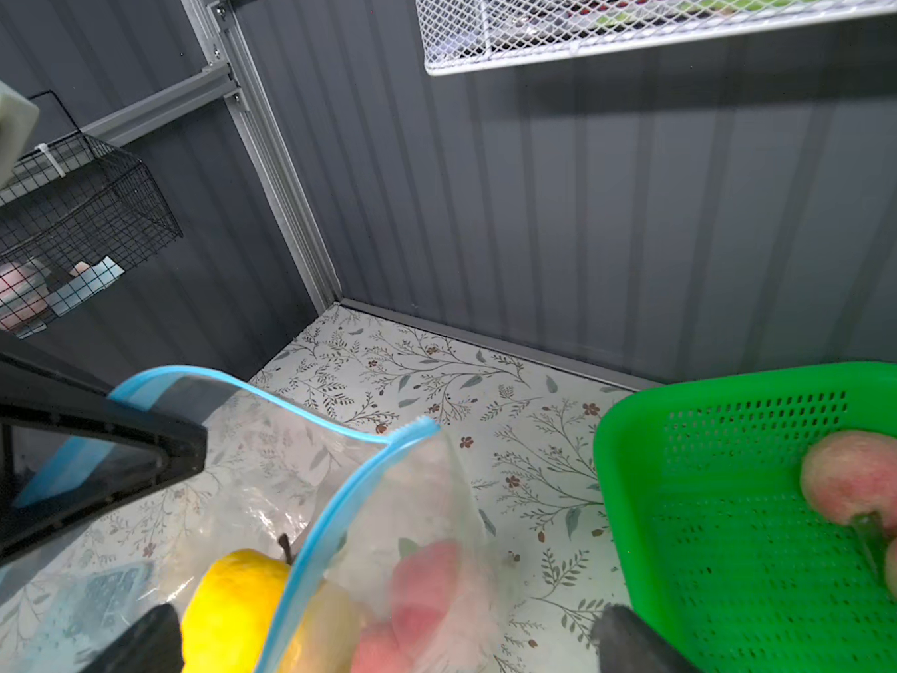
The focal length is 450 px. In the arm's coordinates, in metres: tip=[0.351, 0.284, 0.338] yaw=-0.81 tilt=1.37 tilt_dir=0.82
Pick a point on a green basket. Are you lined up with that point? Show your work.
Green basket: at (752, 584)
Spot straight below the gripper: below the image
Gap right in the image ~ 0.213 m
Gap up in the image ~ 0.141 m
Image right, in the arm's axes = (cos(yaw), sin(yaw)) = (cos(-0.81), sin(-0.81)) = (0.689, -0.724)
Image up, in the arm's axes = (-sin(yaw), cos(yaw)) = (0.724, 0.689)
Move = gap right * image right + gap up * image up = 0.213 * (0.689, -0.724) + 0.141 * (0.724, 0.689) = (0.249, -0.057) m
New position = tip + move = (0.351, 0.284) + (0.249, -0.057) = (0.600, 0.227) m
Length of the move = sqrt(0.249**2 + (-0.057)**2) = 0.255 m
Lined up (within 0.02 m)? 0.255 >= 0.02, so no
